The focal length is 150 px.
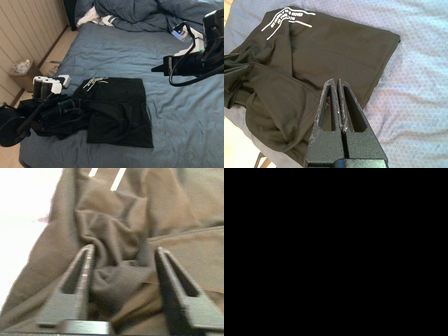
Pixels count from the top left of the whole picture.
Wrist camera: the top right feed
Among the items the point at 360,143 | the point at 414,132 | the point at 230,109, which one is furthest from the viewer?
the point at 230,109

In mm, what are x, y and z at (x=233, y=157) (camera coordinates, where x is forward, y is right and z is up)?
(1136, -828, -598)

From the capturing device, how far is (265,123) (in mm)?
327

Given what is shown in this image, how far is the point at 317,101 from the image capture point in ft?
0.97

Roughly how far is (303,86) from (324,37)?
0.366 feet

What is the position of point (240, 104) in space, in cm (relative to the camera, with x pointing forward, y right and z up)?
(36.1, -24.4, -5.1)

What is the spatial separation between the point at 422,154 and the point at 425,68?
0.14 m

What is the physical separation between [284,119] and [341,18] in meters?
0.24

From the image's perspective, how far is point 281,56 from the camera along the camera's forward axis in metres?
0.34

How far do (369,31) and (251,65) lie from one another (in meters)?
0.27

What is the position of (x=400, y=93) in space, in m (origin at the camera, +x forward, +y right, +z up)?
(0.277, 0.113, -0.016)

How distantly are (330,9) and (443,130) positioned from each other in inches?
12.17

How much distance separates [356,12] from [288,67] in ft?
0.60

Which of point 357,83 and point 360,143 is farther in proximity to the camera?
point 357,83

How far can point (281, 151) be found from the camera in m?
0.31

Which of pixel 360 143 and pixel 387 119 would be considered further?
pixel 387 119

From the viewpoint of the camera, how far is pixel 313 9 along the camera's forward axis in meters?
0.34

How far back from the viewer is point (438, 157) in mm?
256

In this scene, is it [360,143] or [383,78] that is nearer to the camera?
[360,143]

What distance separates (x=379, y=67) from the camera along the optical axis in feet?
0.93

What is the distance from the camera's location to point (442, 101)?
260mm

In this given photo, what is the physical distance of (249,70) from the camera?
33.2 cm

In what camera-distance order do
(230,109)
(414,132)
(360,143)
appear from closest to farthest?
1. (360,143)
2. (414,132)
3. (230,109)
